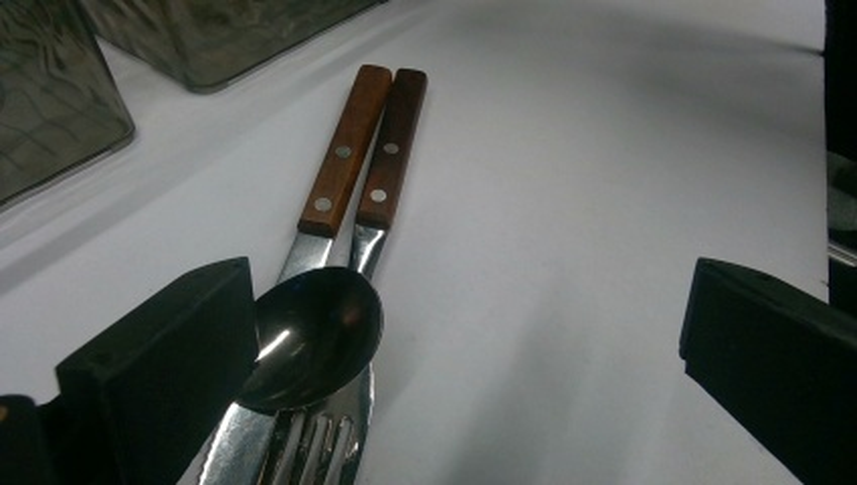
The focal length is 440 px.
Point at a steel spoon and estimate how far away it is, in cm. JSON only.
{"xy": [308, 338], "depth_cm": 11.6}
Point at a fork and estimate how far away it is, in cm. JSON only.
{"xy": [312, 449], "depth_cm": 11.0}
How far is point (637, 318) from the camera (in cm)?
15.6
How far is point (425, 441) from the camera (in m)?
0.121
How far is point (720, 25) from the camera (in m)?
0.329
